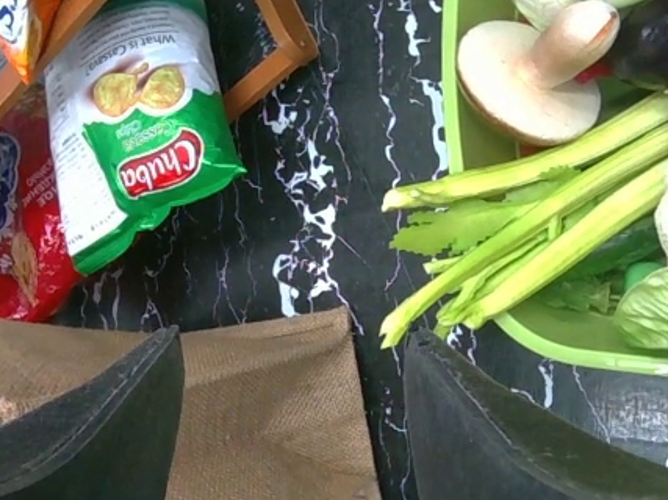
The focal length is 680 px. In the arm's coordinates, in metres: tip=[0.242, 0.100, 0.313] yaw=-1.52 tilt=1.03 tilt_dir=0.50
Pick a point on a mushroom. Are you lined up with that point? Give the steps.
Mushroom: pixel (521, 63)
Spot straight below the gripper: (575, 290)
Gap right in the image ≈ -0.015 m
Gap up in the image ≈ 0.116 m
Image right, in the arm's axes = (cos(yaw), sin(yaw)) = (cos(-1.52), sin(-1.52)) = (0.051, -0.999)
Image up, in the arm's axes = (-sin(yaw), cos(yaw)) = (0.999, 0.051)
Move = gap right · image right + gap up · image up = -0.015 · (0.051, -0.999) + 0.116 · (0.999, 0.051) = (0.115, 0.021) m
New position = tip + move = (0.242, 0.100) + (0.115, 0.021) = (0.357, 0.121) m
Length of the move = √(0.115² + 0.021²) = 0.117 m
Lined up (within 0.02 m)? 0.117 ≥ 0.02, so no
